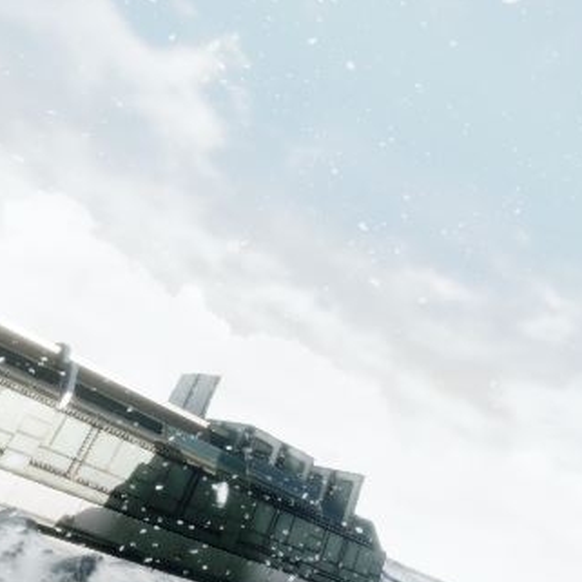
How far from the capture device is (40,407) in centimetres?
1720

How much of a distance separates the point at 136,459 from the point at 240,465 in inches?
172

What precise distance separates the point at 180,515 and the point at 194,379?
31.8 ft

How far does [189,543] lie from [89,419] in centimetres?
509

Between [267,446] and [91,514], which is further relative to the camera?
[267,446]

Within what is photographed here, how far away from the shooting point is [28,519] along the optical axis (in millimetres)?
14547

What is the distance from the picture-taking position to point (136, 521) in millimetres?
18577

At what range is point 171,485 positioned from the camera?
19.3m

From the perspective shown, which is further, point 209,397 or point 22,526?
point 209,397

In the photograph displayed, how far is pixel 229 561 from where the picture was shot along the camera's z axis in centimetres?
2027

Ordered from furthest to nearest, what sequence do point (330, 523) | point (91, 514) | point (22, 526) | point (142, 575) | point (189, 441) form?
point (330, 523)
point (189, 441)
point (91, 514)
point (142, 575)
point (22, 526)

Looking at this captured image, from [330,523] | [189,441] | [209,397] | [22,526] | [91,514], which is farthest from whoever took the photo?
[209,397]

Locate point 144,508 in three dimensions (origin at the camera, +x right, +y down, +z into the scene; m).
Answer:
(-4.06, 6.25, 18.71)

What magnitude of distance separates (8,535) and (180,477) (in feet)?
20.9

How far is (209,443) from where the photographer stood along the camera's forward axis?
74.1 feet

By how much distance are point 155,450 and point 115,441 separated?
1.29 m

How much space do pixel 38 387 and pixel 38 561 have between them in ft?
17.7

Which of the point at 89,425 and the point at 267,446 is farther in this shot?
the point at 267,446

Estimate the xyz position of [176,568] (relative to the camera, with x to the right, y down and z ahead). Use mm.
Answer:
(-3169, 8185, 19203)

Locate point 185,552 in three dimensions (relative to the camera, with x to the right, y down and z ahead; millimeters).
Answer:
(-2950, 7824, 19414)

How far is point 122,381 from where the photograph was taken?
21783mm

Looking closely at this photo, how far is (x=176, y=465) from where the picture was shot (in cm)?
1938

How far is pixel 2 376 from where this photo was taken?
1706 cm
